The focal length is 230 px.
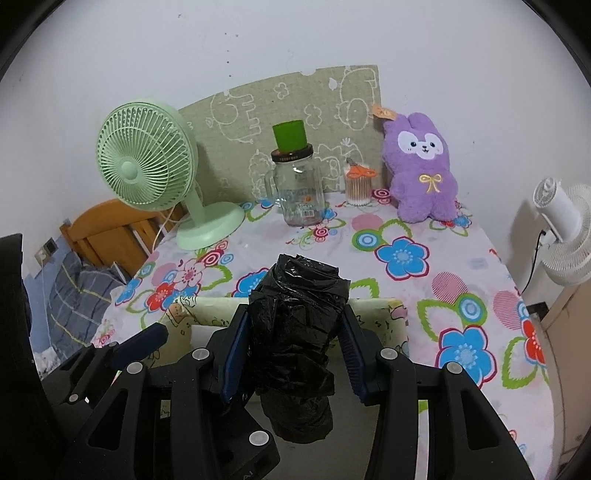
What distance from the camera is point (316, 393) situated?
8.6cm

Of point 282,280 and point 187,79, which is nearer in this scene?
point 282,280

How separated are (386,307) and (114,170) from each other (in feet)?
1.432

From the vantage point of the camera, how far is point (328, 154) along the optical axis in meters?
0.455

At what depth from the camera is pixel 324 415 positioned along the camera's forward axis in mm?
95

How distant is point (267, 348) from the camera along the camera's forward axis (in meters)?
0.091

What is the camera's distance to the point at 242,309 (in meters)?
0.106

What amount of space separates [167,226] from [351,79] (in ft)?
1.993

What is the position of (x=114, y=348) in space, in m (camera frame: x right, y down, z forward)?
(-0.121, 0.065, 0.108)

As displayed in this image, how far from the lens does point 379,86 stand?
33.7cm

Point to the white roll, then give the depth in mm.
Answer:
(201,331), 170 mm

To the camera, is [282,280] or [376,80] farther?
[376,80]

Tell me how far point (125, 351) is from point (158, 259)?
38.7cm

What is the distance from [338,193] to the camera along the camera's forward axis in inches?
19.36

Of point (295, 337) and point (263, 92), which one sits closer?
point (295, 337)

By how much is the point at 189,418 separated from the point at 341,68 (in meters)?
0.507

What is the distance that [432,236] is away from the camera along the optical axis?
0.321 metres

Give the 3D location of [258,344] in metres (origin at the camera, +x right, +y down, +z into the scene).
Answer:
(-0.015, 0.040, 0.093)
